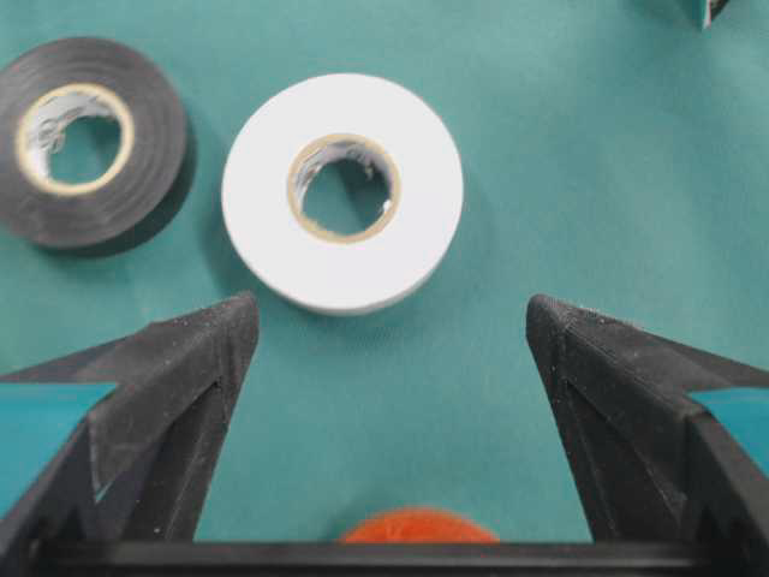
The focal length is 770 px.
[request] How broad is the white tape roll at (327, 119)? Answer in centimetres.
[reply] 7.6 cm
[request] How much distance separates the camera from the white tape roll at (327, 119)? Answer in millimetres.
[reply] 246 mm
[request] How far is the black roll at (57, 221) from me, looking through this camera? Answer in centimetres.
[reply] 24.0 cm
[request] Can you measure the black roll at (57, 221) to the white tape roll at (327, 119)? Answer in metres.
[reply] 0.091 m
